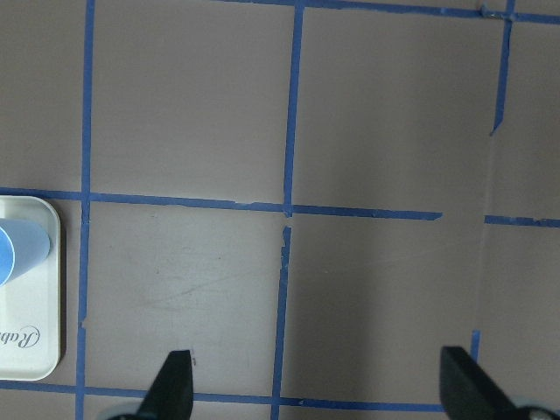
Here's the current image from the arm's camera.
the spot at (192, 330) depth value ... 49.8 cm
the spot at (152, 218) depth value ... 48.8 cm
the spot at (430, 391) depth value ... 50.7 cm
